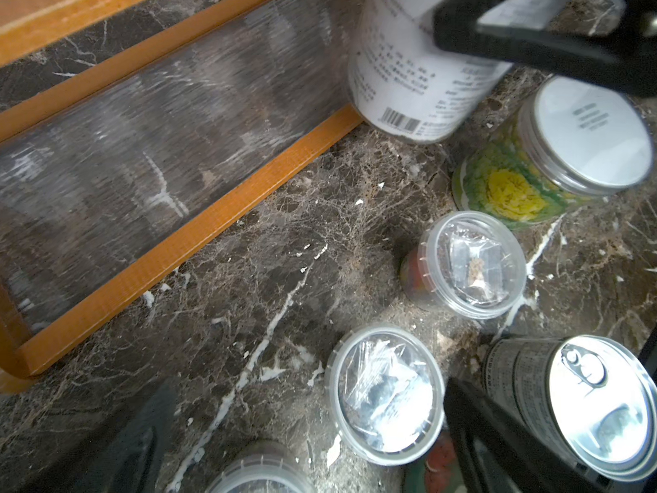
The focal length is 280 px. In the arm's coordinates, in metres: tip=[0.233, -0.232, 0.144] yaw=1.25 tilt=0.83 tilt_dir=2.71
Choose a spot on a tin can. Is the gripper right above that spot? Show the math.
Tin can: at (575, 386)
Where the gripper would land: (291, 367)
Gap right in the picture ~ 0.175 m
Gap up in the picture ~ -0.010 m
Picture right, in the arm's axes = (cos(yaw), sin(yaw)) = (cos(1.25), sin(1.25)) = (0.315, 0.949)
Picture up, in the arm's axes = (-sin(yaw), cos(yaw)) = (-0.949, 0.315)
Move = gap right * picture right + gap up * picture up = 0.175 * (0.315, 0.949) + (-0.010) * (-0.949, 0.315) = (0.065, 0.163) m
Target = tip + move = (0.233, -0.232) + (0.065, 0.163) = (0.298, -0.069) m
Distance to move = sqrt(0.065**2 + 0.163**2) = 0.175 m
Lined up (within 0.02 m)? 0.175 >= 0.02, so no
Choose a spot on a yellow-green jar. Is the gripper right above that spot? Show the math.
Yellow-green jar: at (570, 150)
Where the gripper would land: (291, 367)
Gap right in the picture ~ 0.172 m
Gap up in the picture ~ 0.123 m
Picture right, in the arm's axes = (cos(yaw), sin(yaw)) = (cos(1.25), sin(1.25)) = (0.315, 0.949)
Picture up, in the arm's axes = (-sin(yaw), cos(yaw)) = (-0.949, 0.315)
Move = gap right * picture right + gap up * picture up = 0.172 * (0.315, 0.949) + 0.123 * (-0.949, 0.315) = (-0.063, 0.202) m
Target = tip + move = (0.233, -0.232) + (-0.063, 0.202) = (0.170, -0.030) m
Distance to move = sqrt((-0.063)**2 + 0.202**2) = 0.212 m
Lined up (within 0.02 m)? 0.212 >= 0.02, so no
